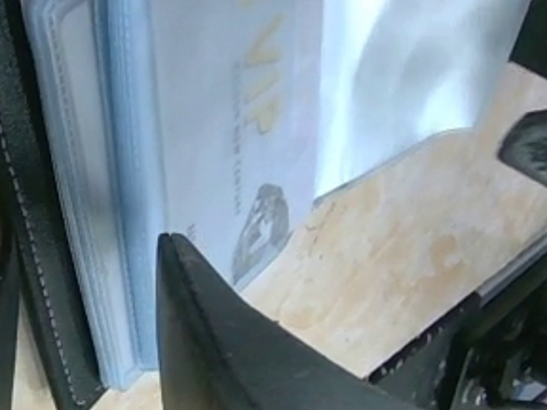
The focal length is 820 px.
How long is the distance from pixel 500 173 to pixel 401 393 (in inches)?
4.08

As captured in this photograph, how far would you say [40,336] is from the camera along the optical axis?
0.157 m

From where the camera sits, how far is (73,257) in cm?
14.8

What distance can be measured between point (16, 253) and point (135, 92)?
3.7 centimetres

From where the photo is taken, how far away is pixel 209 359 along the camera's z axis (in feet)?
0.300

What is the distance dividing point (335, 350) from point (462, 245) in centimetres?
9.2

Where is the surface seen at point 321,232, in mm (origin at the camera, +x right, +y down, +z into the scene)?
(13, 8, 256)

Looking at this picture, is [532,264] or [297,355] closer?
[297,355]

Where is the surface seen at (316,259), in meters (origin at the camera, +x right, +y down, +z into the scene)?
(0.012, 0.016, 0.260)

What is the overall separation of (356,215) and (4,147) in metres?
0.158

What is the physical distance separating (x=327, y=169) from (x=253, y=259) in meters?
0.032

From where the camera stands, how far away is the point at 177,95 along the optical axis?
14.6 cm

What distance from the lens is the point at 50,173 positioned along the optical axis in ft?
0.454

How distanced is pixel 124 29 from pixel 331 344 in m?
0.191

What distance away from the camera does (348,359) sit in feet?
1.045

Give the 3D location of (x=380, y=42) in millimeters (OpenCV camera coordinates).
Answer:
(24, -38, 199)

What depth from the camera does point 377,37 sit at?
197mm

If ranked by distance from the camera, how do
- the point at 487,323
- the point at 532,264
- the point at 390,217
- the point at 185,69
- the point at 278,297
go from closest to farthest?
the point at 185,69 < the point at 278,297 < the point at 390,217 < the point at 487,323 < the point at 532,264

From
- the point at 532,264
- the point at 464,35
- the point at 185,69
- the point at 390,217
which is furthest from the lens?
the point at 532,264

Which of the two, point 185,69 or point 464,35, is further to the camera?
point 464,35

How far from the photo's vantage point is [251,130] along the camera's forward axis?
0.171 metres

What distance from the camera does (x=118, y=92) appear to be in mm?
135

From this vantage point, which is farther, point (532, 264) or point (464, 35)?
point (532, 264)
